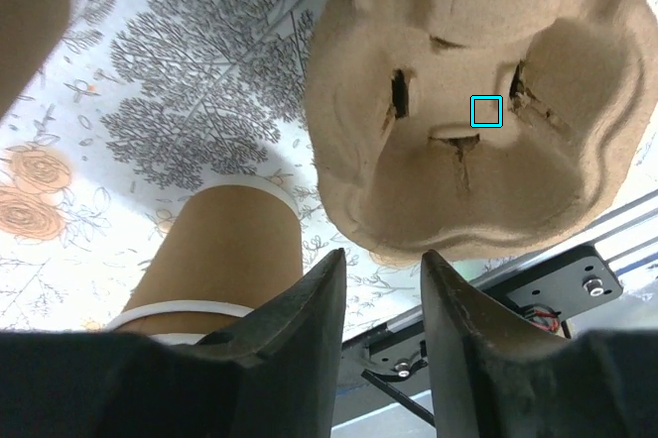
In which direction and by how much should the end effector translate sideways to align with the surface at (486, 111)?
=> Should be 4.2 cm to the right.
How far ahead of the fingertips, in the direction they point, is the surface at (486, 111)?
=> It's 5.9 cm.
